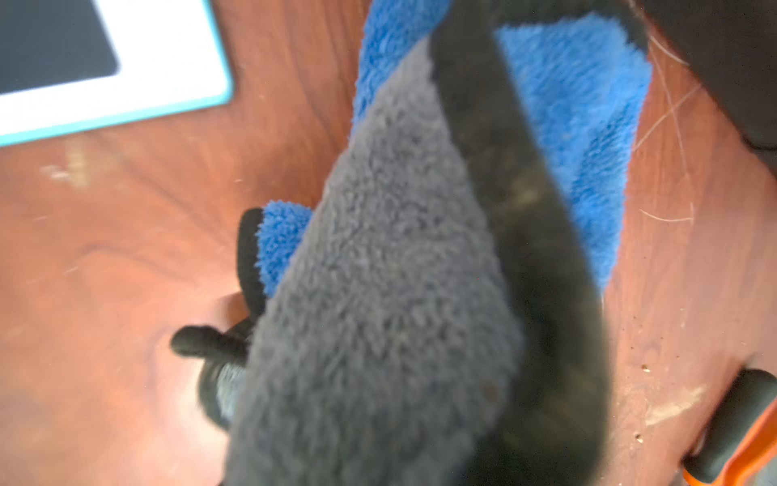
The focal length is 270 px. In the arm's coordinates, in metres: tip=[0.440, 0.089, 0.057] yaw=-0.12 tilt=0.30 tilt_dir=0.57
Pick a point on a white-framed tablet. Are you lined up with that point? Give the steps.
White-framed tablet: pixel (171, 76)
Where the gripper would land: (363, 327)
Error right in the image ≈ -0.062 m
Error up in the image ≈ 0.098 m
Image right, in the arm's axes = (cos(yaw), sin(yaw)) = (cos(-0.12), sin(-0.12)) = (0.993, -0.120)
Image up, in the arm's axes = (-sin(yaw), cos(yaw)) = (0.120, 0.993)
Move = error right · image right + error up · image up = -0.062 · (0.993, -0.120) + 0.098 · (0.120, 0.993) = (-0.050, 0.105) m
New position = tip + move = (0.440, 0.089) + (-0.050, 0.105) = (0.390, 0.194) m
Length of the move = √((-0.050)² + 0.105²) = 0.116 m
Lined up (within 0.02 m)? 0.116 ≥ 0.02, so no
